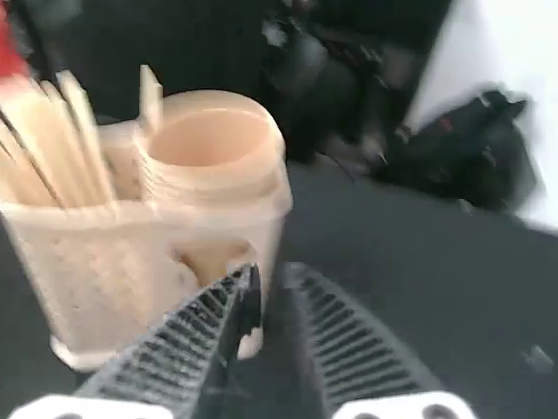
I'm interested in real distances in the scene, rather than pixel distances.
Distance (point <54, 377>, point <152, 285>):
0.099 m
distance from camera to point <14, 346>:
0.313 m
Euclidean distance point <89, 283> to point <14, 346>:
0.095 m
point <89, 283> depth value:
0.267 m
